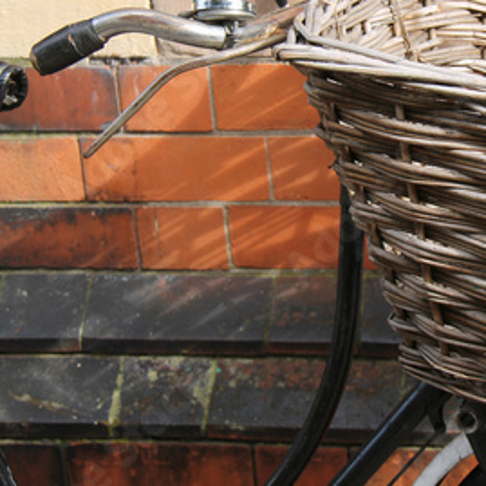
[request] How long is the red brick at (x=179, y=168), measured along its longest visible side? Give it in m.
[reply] 0.242 meters.
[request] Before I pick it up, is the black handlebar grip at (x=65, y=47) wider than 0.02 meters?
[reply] Yep.
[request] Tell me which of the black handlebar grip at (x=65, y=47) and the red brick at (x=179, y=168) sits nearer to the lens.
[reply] The black handlebar grip.
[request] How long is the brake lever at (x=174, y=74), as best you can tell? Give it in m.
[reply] 0.214 meters.
